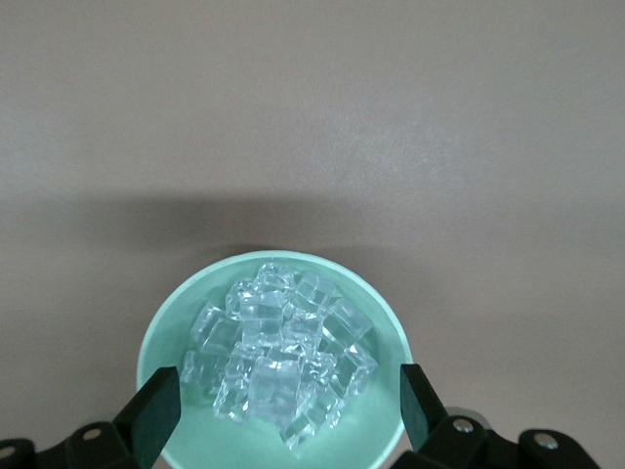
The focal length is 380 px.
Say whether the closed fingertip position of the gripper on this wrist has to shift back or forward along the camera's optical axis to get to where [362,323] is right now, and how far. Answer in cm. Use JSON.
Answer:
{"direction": "forward", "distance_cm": 3.1}

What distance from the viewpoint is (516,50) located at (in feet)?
0.70

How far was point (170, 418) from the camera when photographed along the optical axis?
0.457 feet

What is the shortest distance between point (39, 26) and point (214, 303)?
18.1cm

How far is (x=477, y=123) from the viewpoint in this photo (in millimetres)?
218

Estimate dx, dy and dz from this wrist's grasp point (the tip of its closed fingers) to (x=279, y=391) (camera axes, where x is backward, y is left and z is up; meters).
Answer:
(-0.044, 0.008, -0.026)

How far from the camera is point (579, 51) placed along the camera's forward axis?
214mm

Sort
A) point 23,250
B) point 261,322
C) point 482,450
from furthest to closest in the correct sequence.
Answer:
point 23,250 > point 261,322 > point 482,450

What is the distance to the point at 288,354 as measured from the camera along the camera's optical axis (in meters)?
0.20

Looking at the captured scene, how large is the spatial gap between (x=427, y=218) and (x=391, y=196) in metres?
0.03

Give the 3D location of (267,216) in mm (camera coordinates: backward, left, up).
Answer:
(-224, 28, 12)

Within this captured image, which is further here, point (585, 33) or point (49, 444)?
point (49, 444)

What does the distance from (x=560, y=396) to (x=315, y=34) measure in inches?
10.55

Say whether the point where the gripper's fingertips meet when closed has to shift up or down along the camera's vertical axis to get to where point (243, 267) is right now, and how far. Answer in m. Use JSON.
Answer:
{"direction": "up", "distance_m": 0.045}

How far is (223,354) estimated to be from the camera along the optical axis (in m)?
0.21

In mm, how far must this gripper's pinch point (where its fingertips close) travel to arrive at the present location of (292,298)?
43

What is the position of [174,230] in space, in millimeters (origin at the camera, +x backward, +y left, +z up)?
(-223, 83, 4)

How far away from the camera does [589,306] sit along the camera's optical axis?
233 mm

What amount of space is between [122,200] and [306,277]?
0.12 meters

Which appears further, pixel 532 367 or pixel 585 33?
pixel 532 367

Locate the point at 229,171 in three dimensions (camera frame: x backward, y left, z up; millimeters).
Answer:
(-219, 49, 37)

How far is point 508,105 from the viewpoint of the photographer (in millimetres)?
217

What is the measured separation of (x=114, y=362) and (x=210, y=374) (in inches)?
2.79

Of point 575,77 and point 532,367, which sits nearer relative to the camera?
point 575,77

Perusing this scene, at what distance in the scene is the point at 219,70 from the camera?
0.21 m

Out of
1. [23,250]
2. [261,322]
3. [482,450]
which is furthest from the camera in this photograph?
[23,250]

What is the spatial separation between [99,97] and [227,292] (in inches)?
5.27
